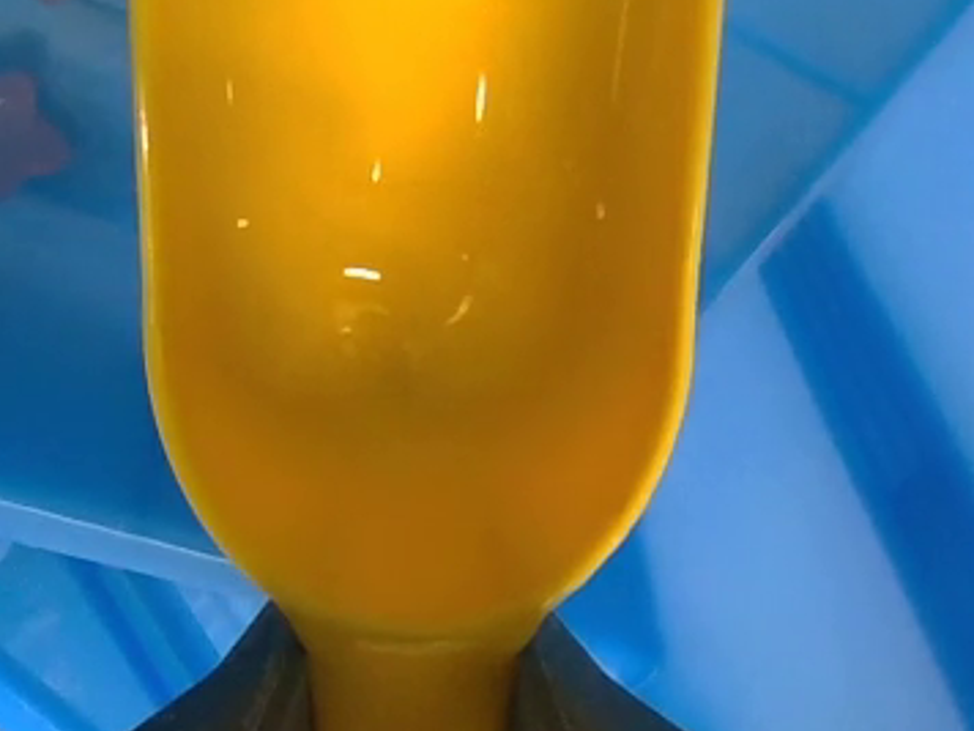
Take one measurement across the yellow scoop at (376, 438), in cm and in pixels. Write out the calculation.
True size ≈ 5.8 cm
Endpoints: (162, 438), (674, 438)
Apparent size = 674 − 162 = 512 px
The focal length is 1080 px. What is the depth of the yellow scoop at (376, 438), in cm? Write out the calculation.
Depth = focal length × true size ÷ apparent size = 1080 × 5.8 ÷ 512 = 12.2 cm
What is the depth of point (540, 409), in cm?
11.9
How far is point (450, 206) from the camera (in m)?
0.116
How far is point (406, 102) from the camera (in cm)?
11.5
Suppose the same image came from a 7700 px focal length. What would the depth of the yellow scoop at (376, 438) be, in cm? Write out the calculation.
Depth = focal length × true size ÷ apparent size = 7700 × 5.8 ÷ 512 = 87.2 cm
